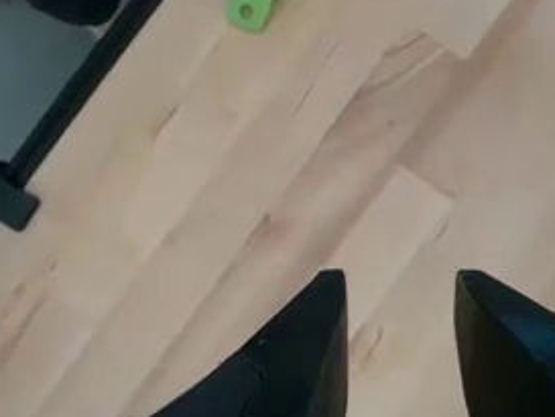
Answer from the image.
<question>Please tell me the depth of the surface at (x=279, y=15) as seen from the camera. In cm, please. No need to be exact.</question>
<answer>The surface at (x=279, y=15) sits about 45 centimetres away.</answer>
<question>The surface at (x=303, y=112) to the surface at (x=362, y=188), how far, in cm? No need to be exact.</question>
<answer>About 6 centimetres, straight-line.</answer>
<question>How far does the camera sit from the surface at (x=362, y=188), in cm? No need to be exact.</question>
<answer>I'd say 43 centimetres.</answer>
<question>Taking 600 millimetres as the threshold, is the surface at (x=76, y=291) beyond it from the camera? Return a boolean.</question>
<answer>false</answer>
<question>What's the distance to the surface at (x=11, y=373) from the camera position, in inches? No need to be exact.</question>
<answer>About 19 inches from the camera.</answer>
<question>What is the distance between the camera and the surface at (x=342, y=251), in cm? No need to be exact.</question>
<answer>I'd say 43 centimetres.</answer>
